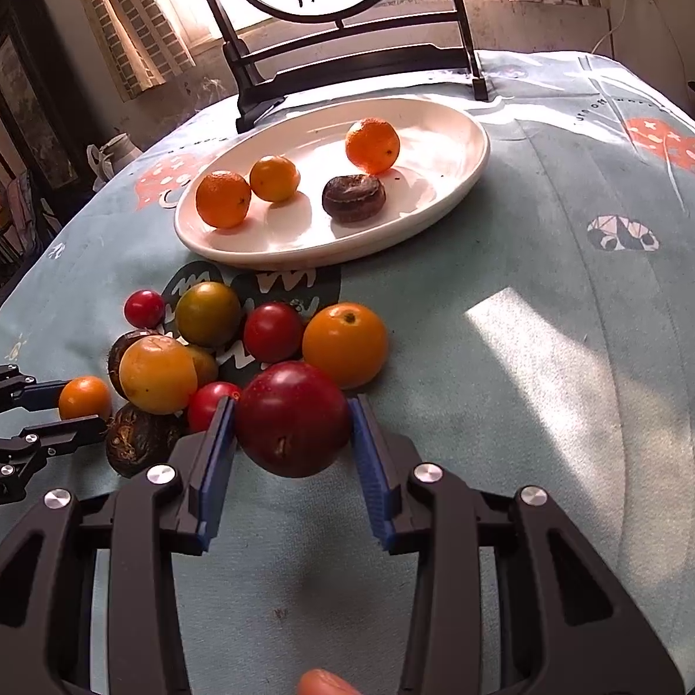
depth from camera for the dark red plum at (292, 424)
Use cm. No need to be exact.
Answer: I'd say 11 centimetres.
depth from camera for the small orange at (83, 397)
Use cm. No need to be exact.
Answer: I'd say 19 centimetres.
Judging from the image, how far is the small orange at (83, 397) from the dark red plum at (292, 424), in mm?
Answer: Looks like 149 millimetres.
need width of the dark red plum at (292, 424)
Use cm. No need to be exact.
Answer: It's about 4 centimetres across.
